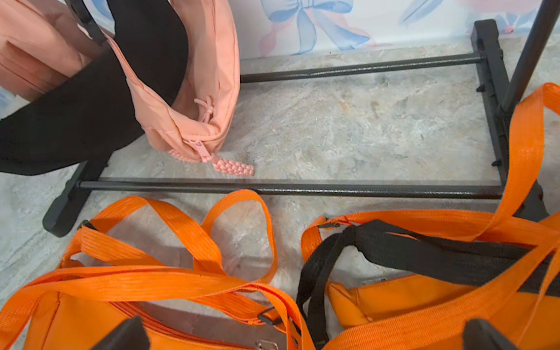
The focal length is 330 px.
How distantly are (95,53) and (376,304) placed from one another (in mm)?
370

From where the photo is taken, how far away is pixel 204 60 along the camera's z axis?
427 millimetres

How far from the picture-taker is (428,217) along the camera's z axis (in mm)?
340

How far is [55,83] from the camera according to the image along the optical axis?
37.1 centimetres

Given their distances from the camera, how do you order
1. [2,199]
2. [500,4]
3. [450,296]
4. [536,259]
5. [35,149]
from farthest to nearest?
[2,199] → [500,4] → [35,149] → [450,296] → [536,259]

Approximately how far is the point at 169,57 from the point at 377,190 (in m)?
0.298

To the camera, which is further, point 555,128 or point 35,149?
point 35,149

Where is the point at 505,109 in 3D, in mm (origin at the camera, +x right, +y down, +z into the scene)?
(252, -68, 343)

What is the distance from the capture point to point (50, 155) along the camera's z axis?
401 millimetres

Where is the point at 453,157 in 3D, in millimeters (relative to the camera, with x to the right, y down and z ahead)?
(207, -19, 377)

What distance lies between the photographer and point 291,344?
283 millimetres

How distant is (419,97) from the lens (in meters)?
0.430

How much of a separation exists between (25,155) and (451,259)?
447 millimetres

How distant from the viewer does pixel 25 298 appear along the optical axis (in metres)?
0.402

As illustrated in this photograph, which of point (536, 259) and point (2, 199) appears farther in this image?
point (2, 199)

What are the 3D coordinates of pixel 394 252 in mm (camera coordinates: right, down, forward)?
(95, 59, 270)

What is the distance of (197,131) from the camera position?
1.239ft

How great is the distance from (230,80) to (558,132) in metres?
0.384

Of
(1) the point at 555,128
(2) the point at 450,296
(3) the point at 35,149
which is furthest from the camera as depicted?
(3) the point at 35,149

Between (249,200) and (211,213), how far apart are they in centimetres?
4.9

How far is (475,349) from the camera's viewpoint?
0.282ft

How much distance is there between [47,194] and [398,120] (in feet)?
1.766
